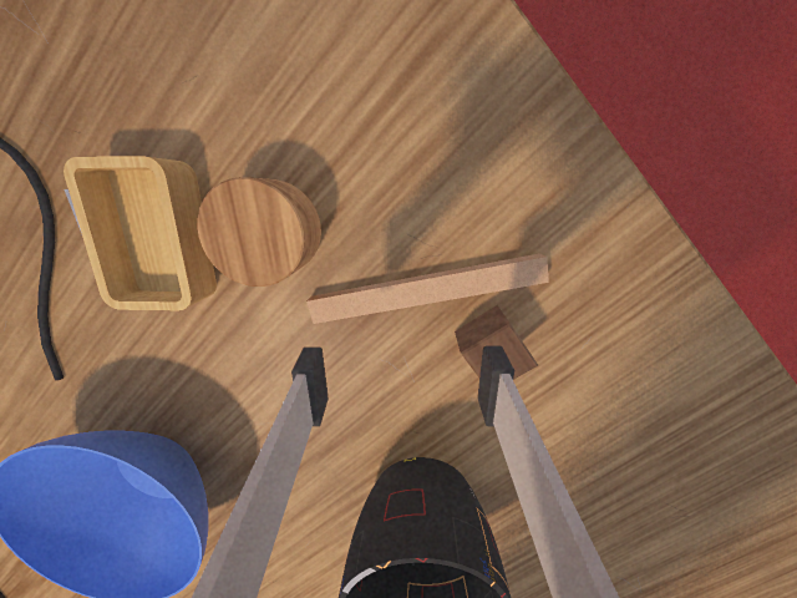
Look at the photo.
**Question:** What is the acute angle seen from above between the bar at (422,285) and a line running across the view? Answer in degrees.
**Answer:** 12

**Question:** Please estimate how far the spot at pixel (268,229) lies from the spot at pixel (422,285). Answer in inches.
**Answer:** 3

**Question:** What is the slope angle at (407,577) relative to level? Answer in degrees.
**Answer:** 80

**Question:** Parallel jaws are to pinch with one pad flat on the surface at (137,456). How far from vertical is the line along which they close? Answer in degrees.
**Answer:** 72

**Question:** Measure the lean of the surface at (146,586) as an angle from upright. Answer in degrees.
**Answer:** 20

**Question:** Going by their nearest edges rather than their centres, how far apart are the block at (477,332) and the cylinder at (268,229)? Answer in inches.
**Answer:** 3

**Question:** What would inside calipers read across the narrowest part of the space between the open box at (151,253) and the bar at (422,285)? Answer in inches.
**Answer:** 2

